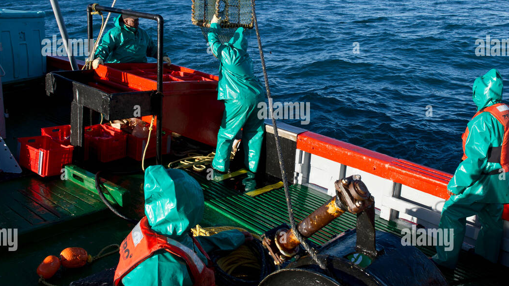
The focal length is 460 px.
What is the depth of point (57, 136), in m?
5.582
